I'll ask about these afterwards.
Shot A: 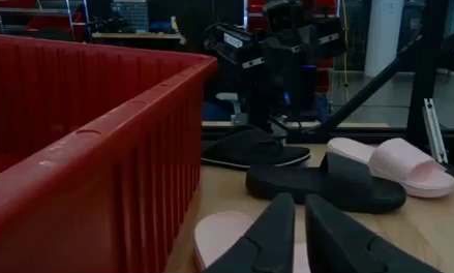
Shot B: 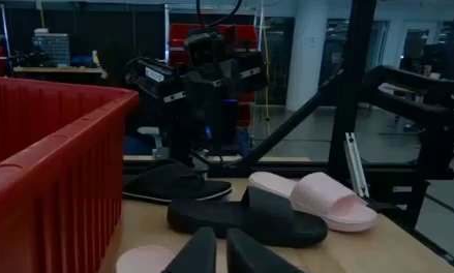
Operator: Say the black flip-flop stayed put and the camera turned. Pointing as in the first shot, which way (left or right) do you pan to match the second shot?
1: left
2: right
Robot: 2: right
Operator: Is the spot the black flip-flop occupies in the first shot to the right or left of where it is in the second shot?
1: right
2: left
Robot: 1: right
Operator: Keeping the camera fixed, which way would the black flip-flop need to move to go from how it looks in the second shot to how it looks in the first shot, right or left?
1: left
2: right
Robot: 2: right
